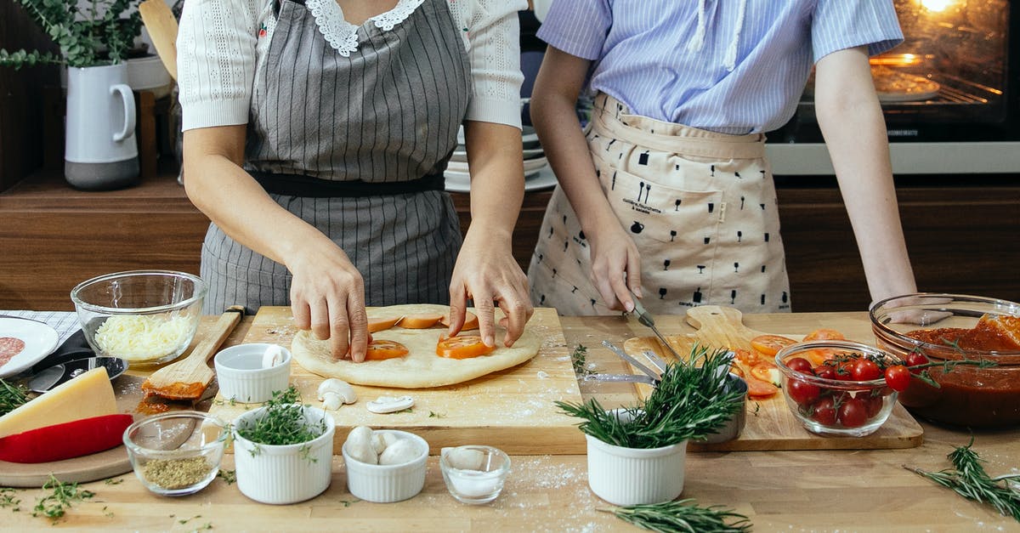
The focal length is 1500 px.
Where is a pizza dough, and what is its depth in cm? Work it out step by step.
Location: (417, 356)
Opposite edges: (295, 356), (537, 352)
Span in pixels = sqrt((537 - 295)^2 + (356 - 352)^2) = 242 px
Actual span ≈ 27.8 cm
Distance from the camera = focal length * actual span / span in pixels = 1500 * 27.8 / 242 = 172.3 cm
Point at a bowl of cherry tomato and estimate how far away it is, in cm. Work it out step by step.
Location: (841, 385)
Opposite edges: (782, 377), (906, 387)
Span in pixels = sqrt((906 - 782)^2 + (387 - 377)^2) = 124 px
Actual span ≈ 13.2 cm
Distance from the camera = focal length * actual span / span in pixels = 1500 * 13.2 / 124 = 159.7 cm
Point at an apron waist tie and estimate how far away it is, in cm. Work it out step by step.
Location: (342, 187)
Opposite edges: (249, 172), (444, 187)
Span in pixels = sqrt((444 - 249)^2 + (187 - 172)^2) = 196 px
Actual span ≈ 26.0 cm
Distance from the camera = focal length * actual span / span in pixels = 1500 * 26.0 / 196 = 199.0 cm
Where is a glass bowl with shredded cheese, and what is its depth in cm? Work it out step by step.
Location: (139, 314)
Opposite edges: (77, 316), (201, 311)
Span in pixels = sqrt((201 - 77)^2 + (316 - 311)^2) = 124 px
Actual span ≈ 14.7 cm
Distance from the camera = focal length * actual span / span in pixels = 1500 * 14.7 / 124 = 177.8 cm
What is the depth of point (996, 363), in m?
1.604
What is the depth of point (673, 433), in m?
1.495
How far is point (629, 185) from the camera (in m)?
2.124
